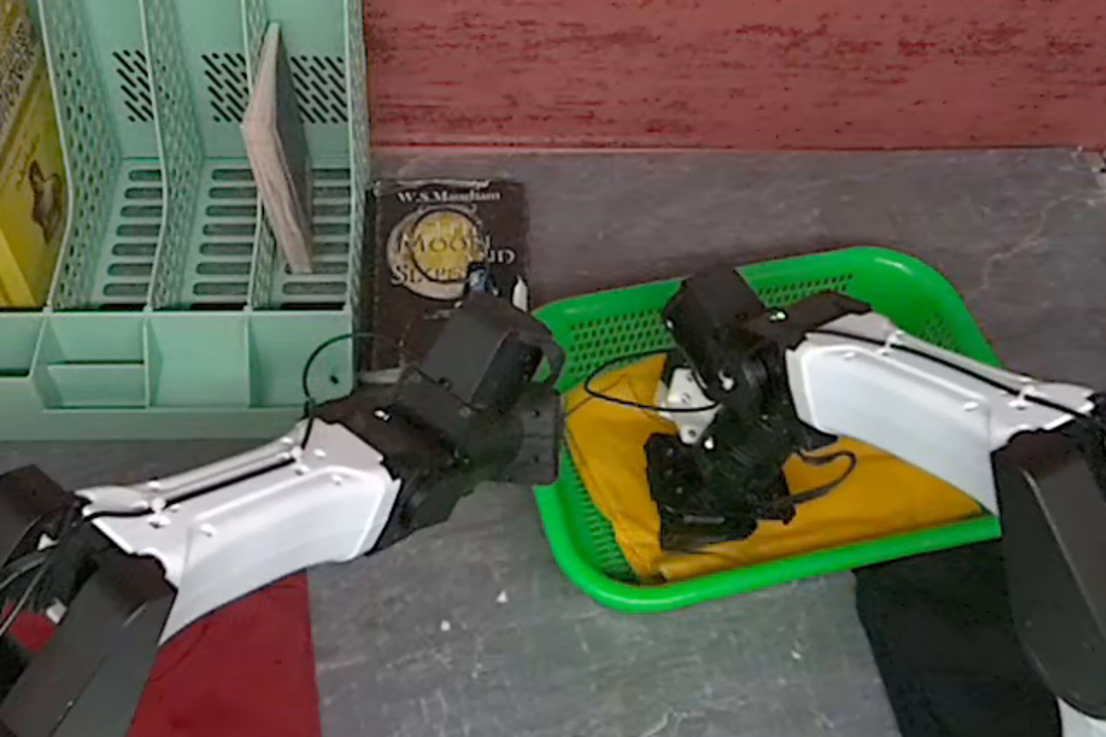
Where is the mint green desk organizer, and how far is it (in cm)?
(175, 314), 100.4 cm
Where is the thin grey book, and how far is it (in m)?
(273, 125), 0.999 m
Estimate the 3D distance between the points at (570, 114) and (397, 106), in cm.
17.1
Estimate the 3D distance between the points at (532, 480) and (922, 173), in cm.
61.2
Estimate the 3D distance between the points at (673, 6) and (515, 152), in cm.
22.0
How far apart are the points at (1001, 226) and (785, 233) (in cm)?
20.6
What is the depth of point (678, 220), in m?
1.192
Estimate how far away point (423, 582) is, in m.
0.949
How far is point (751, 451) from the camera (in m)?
0.824
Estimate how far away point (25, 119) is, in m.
1.037
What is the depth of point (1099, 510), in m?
0.538
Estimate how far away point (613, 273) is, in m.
1.148
